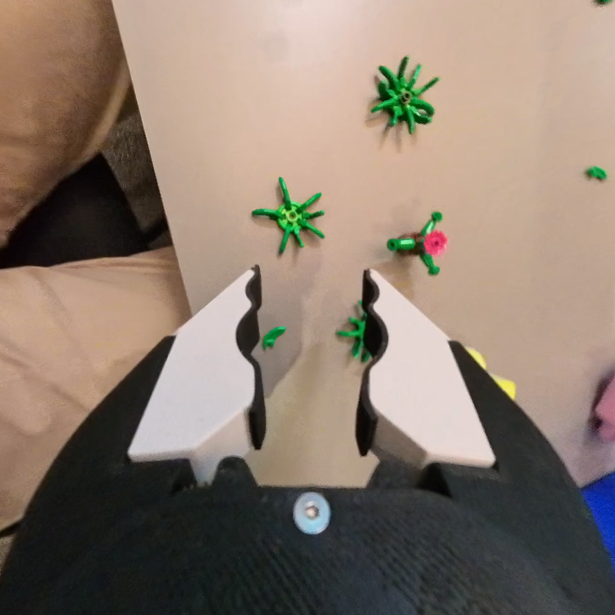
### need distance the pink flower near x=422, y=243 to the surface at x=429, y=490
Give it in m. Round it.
Approximately 0.15 m.

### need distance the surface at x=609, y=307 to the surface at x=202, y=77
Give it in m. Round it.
Approximately 0.35 m.

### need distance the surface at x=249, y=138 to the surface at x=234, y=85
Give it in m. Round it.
Approximately 0.03 m.

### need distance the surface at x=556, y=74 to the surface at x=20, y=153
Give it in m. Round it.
Approximately 0.38 m.

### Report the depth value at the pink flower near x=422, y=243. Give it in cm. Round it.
Approximately 19 cm.

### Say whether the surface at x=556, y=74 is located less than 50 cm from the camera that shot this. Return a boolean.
True

